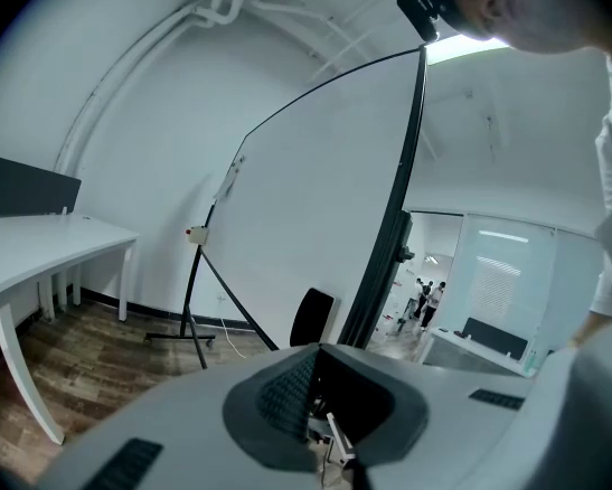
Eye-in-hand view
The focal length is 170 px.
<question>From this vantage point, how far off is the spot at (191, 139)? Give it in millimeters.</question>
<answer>1216 mm</answer>
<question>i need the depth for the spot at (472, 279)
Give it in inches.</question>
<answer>58.5 in</answer>
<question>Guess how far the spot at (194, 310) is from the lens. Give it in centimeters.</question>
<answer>144.2 cm</answer>
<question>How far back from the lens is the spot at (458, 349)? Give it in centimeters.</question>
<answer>104.2 cm</answer>
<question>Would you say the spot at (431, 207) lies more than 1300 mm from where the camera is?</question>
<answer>yep</answer>
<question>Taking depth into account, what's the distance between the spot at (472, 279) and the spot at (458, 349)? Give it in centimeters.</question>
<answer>94.4 cm</answer>
